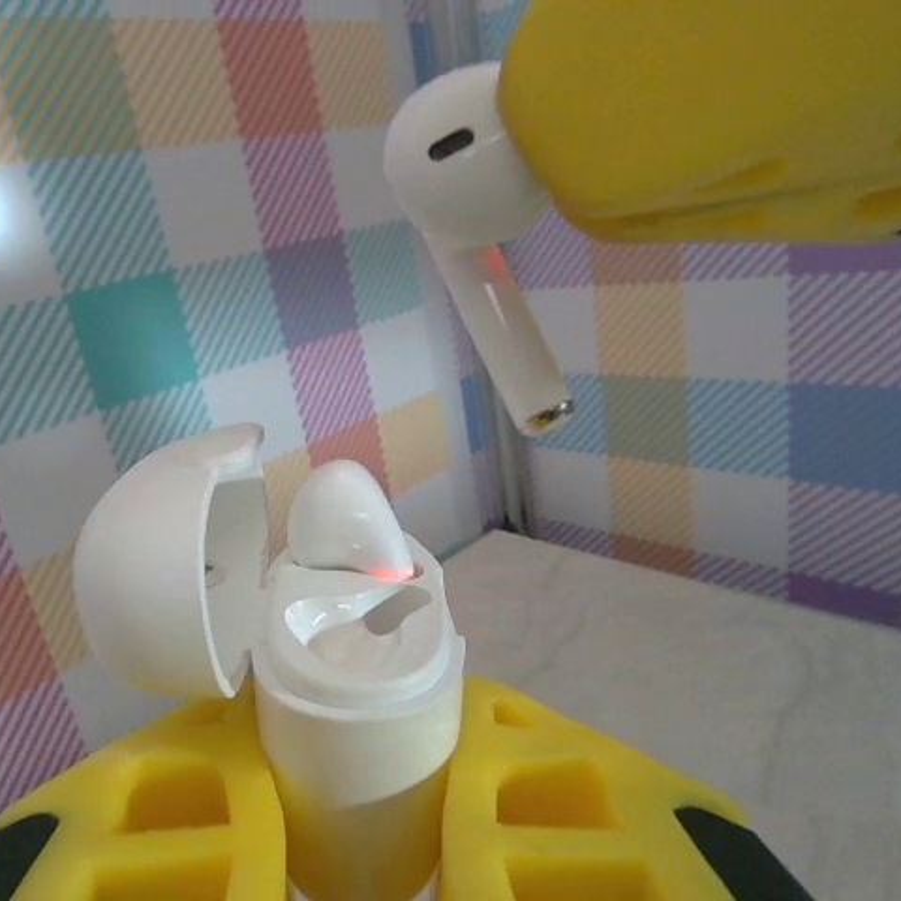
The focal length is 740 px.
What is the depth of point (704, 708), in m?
0.497
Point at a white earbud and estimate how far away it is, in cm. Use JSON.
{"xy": [462, 179], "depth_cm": 6.0}
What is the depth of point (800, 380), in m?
0.600
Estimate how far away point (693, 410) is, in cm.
67.8
